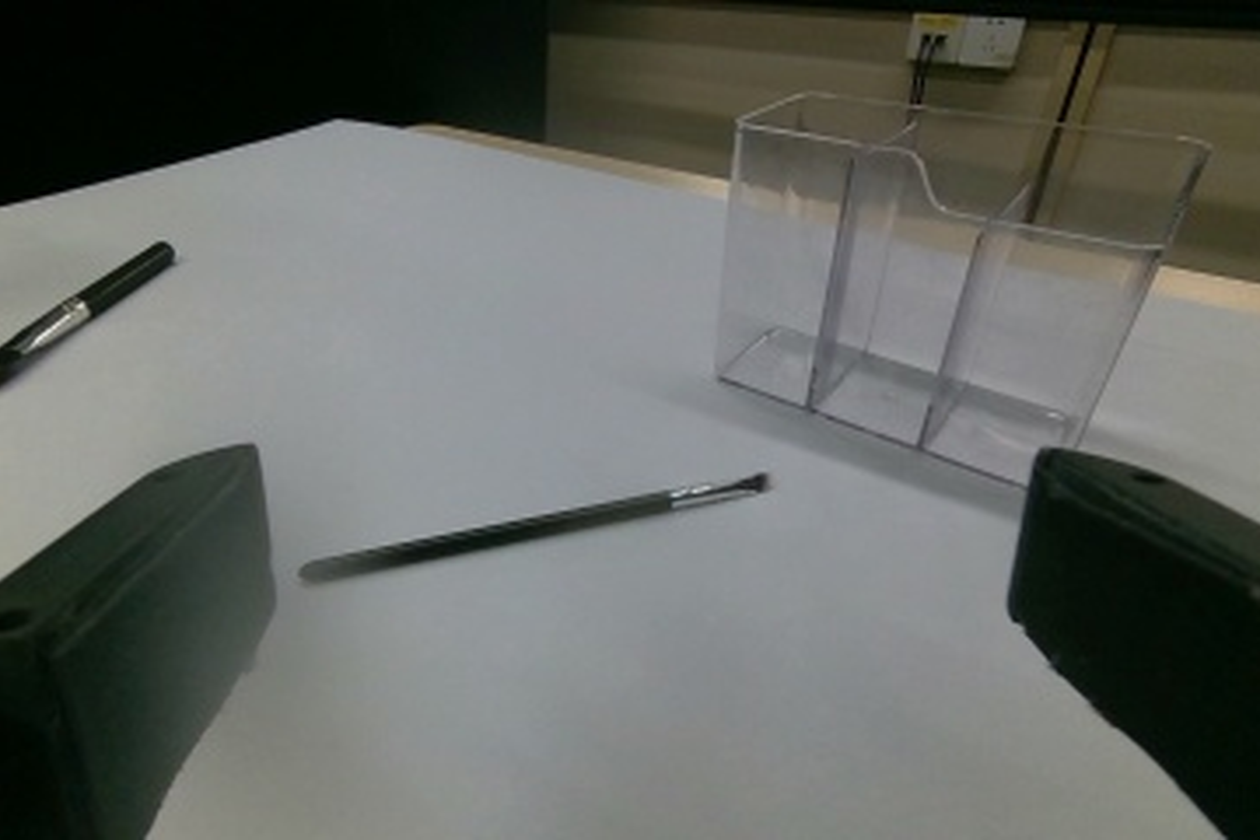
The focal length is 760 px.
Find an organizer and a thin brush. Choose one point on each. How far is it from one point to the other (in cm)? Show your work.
Organizer: pixel (950, 236), depth ~ 22.4 cm
Thin brush: pixel (414, 551), depth ~ 22.9 cm
Difference in the image plane ~ 18.5 cm
Depth difference = 22.9 - 22.4 = 0.5 cm
Total distance = sqrt(difference in the image plane**2 + depth difference**2) = sqrt(18.5**2 + 0.5**2) = 18.5 cm
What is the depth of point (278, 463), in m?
0.268
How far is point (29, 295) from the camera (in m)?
0.390
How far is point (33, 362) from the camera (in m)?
0.331
